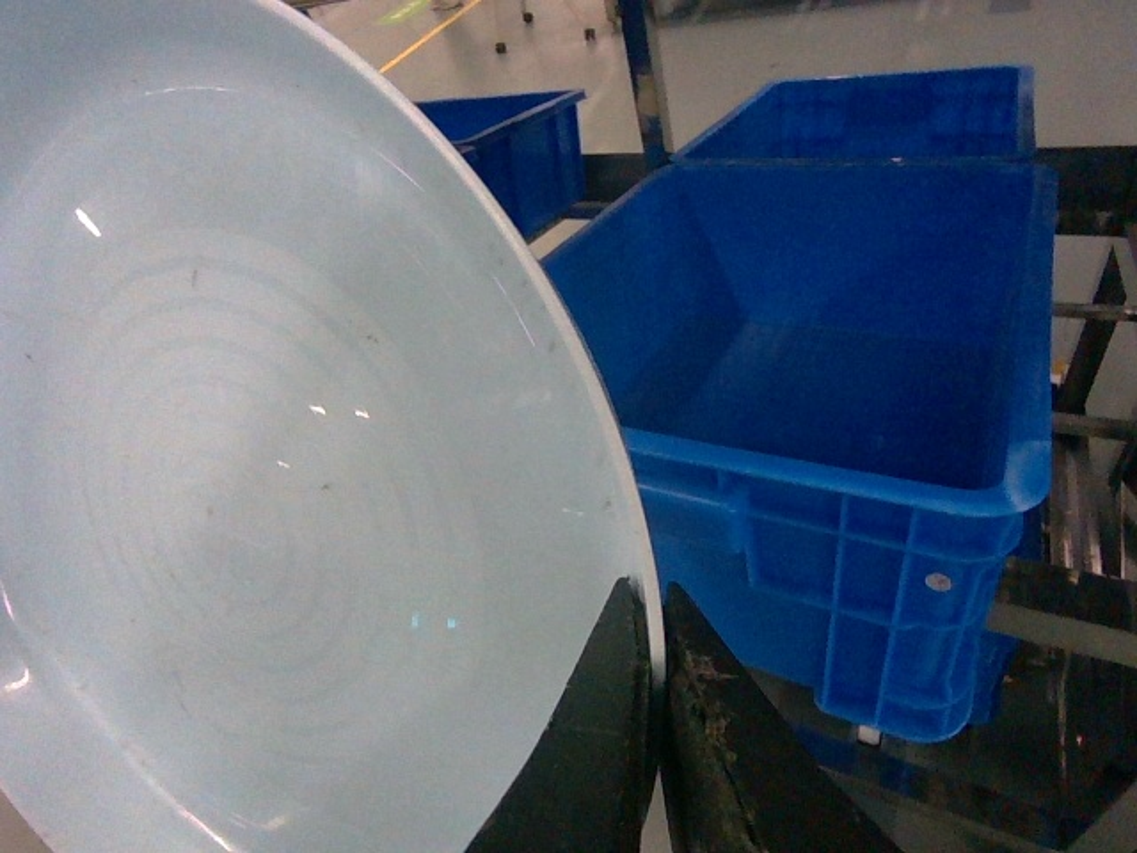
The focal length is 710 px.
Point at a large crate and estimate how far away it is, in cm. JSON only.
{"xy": [969, 111], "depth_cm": 92.0}
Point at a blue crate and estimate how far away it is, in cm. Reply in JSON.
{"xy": [819, 338], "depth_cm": 70.9}
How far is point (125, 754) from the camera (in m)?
0.158
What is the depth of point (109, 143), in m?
0.117
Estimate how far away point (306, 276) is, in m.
0.111
